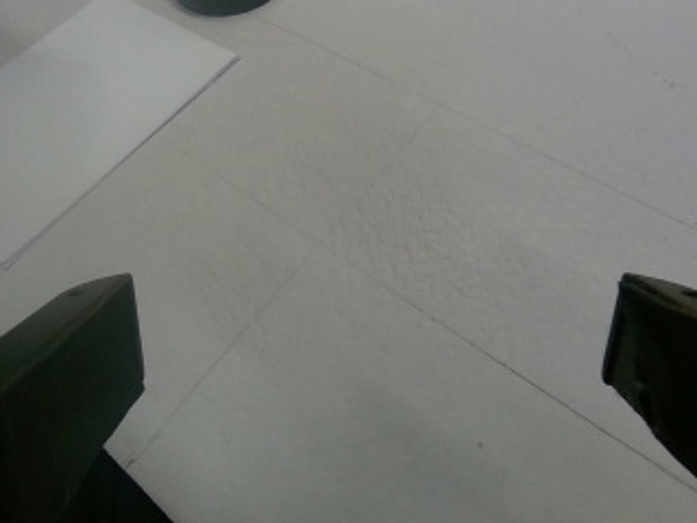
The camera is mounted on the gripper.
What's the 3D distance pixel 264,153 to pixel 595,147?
14.7 cm
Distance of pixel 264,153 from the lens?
21.6 cm
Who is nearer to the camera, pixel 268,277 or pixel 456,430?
pixel 456,430
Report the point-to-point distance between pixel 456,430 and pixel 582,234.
9.4 cm
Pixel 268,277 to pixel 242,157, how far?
6.2 cm
